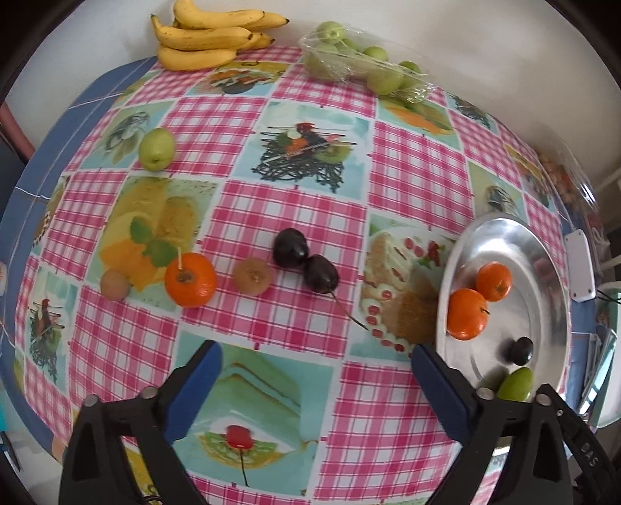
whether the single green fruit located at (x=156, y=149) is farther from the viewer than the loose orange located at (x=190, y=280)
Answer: Yes.
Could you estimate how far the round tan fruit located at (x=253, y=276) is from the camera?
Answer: Approx. 14.8 centimeters.
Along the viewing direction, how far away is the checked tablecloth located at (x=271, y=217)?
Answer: Approx. 18.3 centimeters.
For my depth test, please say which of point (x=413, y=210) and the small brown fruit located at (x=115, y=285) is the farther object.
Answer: Point (x=413, y=210).
